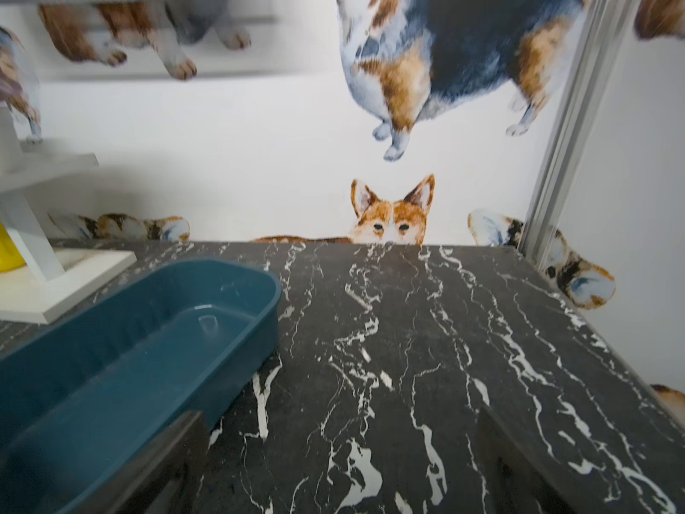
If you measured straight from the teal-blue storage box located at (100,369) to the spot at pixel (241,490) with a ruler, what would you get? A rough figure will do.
They're about 8in apart.
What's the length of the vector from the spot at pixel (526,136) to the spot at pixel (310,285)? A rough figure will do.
Somewhere around 16in.
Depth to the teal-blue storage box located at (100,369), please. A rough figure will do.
It's about 11in away.
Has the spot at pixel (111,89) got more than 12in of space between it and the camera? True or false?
True.
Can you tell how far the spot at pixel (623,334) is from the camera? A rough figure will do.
It's about 14in away.
